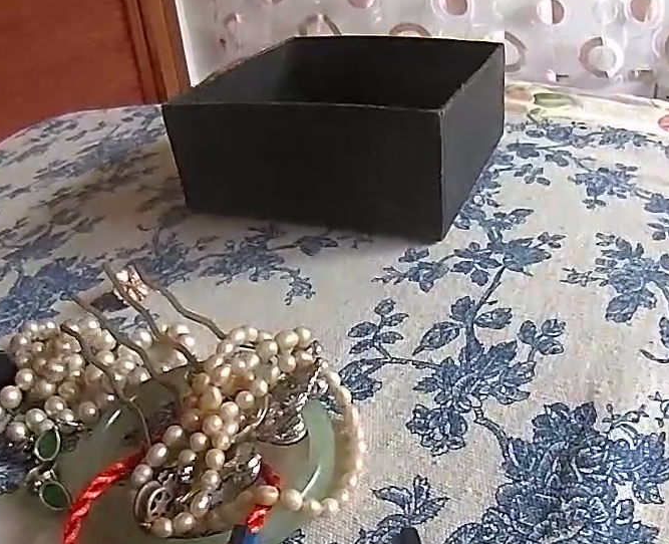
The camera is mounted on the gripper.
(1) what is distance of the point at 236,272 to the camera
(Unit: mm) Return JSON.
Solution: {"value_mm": 247}
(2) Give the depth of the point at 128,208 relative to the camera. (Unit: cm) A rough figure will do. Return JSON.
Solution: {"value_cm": 32}
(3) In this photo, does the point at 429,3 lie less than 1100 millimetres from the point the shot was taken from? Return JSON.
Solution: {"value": false}
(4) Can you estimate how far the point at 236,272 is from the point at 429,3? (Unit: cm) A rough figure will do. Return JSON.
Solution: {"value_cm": 201}
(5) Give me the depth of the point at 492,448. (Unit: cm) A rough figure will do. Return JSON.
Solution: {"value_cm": 16}
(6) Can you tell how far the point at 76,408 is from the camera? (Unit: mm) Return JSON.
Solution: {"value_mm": 181}
